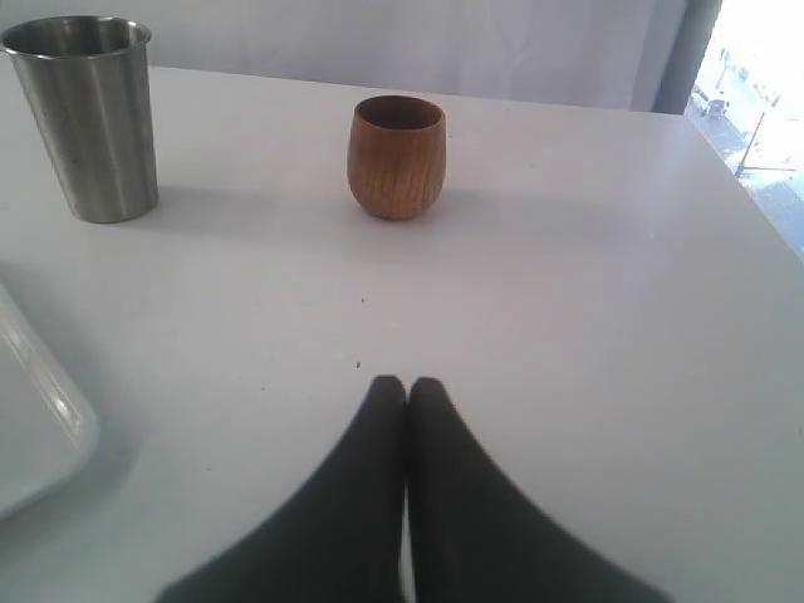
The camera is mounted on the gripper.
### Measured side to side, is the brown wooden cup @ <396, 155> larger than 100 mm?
No

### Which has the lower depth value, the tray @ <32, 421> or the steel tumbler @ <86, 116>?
The tray is nearer.

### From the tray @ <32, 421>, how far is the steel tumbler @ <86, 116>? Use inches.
Estimated: 7.8 in.

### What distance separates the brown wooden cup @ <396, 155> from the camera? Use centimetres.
Depth: 43.5 cm.

